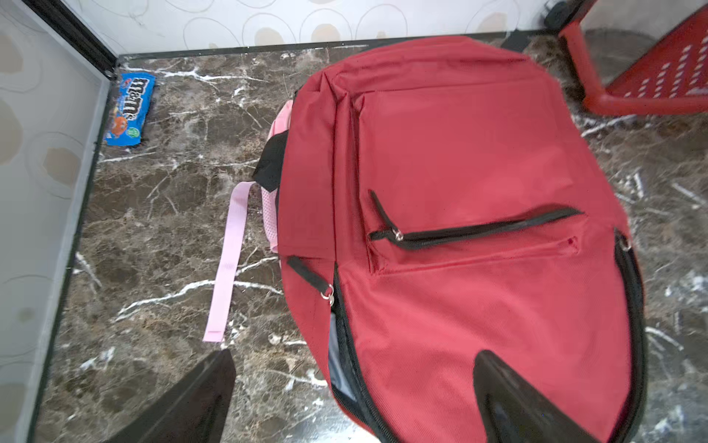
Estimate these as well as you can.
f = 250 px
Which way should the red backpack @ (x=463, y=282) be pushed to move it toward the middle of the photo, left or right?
left
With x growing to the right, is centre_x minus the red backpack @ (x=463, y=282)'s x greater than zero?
no
